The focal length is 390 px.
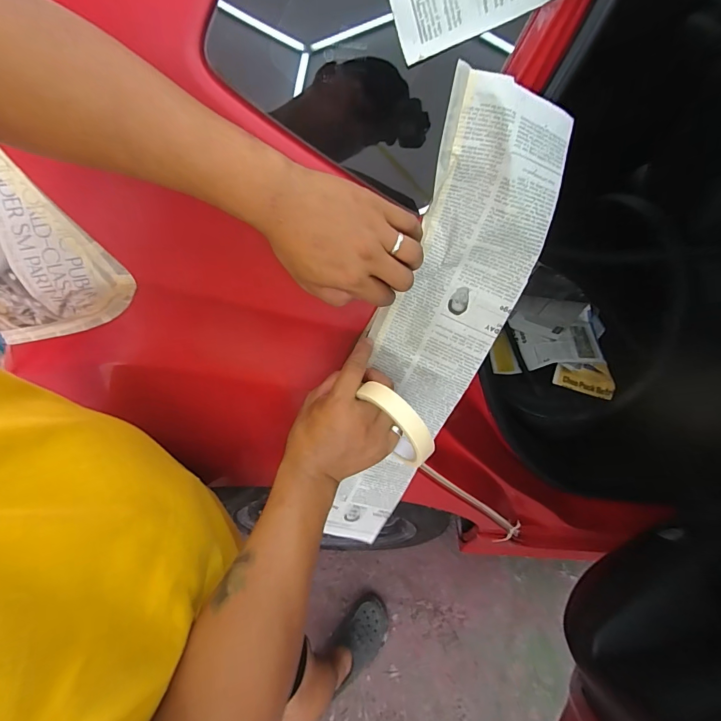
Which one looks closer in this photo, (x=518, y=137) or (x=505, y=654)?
(x=518, y=137)

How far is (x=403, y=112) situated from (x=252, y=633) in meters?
0.656

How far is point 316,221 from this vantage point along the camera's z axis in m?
0.318

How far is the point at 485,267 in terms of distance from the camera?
0.388 m

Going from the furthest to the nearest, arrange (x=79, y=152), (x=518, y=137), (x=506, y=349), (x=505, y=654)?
(x=505, y=654), (x=506, y=349), (x=518, y=137), (x=79, y=152)

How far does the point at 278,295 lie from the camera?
1.380 ft

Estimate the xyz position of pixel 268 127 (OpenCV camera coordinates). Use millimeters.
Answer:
(-83, -210, 349)

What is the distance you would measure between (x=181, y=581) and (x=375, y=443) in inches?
7.83

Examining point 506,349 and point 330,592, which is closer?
point 506,349

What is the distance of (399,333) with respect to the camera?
0.423 m

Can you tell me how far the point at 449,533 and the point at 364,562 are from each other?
0.286 metres

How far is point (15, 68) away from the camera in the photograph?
0.221m

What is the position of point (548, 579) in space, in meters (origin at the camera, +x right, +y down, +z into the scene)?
(0.574, 0.670, 1.184)

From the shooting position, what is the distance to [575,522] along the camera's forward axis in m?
0.997

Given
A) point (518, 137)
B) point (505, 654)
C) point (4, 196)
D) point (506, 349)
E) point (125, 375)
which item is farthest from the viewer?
point (505, 654)

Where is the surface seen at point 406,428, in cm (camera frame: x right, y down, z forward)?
(4.0, 6.0, 33.9)

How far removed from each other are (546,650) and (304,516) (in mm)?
1226

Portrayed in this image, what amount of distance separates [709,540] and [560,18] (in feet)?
2.381

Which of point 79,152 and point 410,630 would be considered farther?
point 410,630

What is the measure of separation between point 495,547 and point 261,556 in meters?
0.886

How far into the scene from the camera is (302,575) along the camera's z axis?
33.7 centimetres

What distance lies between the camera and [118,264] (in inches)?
16.75

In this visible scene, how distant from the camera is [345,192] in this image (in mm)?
326
